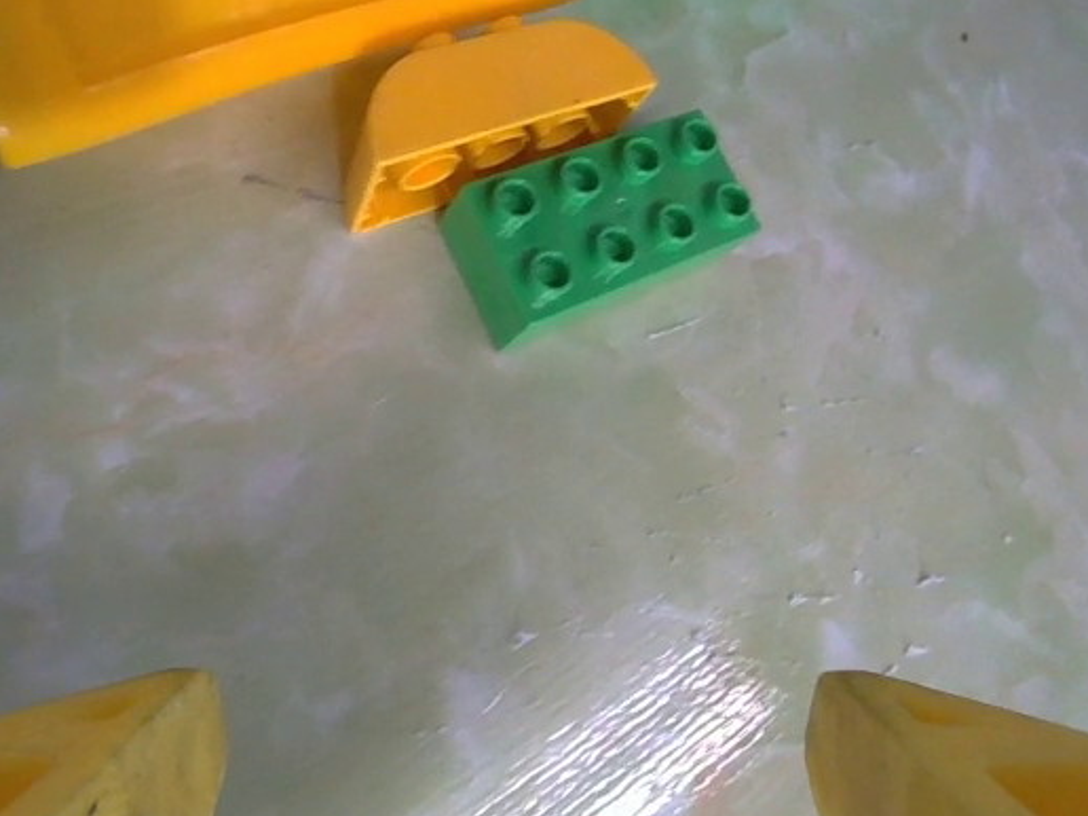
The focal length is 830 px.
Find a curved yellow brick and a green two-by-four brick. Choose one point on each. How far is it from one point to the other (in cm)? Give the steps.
Curved yellow brick: at (484, 117), depth ≈ 15.4 cm
Green two-by-four brick: at (611, 227), depth ≈ 16.8 cm
Gap across the image ≈ 3.1 cm
Depth gap = 16.8 - 15.4 = 1.4 cm
Total distance = √(gap across the image² + depth gap²) = √(3.1² + 1.4²) = 3.4 cm
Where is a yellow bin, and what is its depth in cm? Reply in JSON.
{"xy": [252, 11], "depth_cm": 13.6}
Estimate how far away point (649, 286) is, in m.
0.195
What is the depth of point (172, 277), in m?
0.160
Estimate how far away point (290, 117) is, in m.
0.176
